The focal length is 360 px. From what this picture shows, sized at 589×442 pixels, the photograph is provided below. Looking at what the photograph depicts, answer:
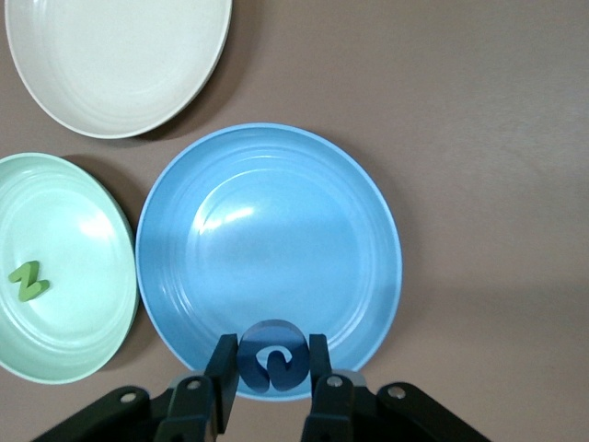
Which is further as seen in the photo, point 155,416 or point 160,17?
point 160,17

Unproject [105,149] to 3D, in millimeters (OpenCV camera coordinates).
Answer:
(-164, -62, 303)

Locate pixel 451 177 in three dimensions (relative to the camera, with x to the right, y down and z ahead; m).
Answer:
(0.104, -0.030, 0.239)

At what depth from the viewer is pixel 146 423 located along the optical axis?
10.5 cm

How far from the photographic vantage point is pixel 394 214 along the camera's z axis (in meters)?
0.25

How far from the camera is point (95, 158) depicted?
306mm

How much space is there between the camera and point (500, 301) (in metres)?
0.24

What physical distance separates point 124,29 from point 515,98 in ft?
0.97

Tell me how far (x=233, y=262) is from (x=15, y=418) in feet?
0.98

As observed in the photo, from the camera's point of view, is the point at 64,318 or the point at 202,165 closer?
the point at 202,165

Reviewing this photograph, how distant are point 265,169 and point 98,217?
0.16 meters

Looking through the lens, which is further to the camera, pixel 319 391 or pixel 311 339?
pixel 311 339

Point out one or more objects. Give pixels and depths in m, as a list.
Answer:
- blue plate [276, 250]: 0.269 m
- green plate [74, 323]: 0.324 m
- beige plate [120, 54]: 0.289 m
- round blue letter [272, 358]: 0.140 m

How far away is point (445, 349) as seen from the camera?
24.9 cm

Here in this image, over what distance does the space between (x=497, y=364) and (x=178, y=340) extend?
23.3cm

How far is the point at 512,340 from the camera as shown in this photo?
0.783ft

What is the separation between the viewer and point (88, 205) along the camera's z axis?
307 millimetres

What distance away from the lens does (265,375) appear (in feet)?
0.46
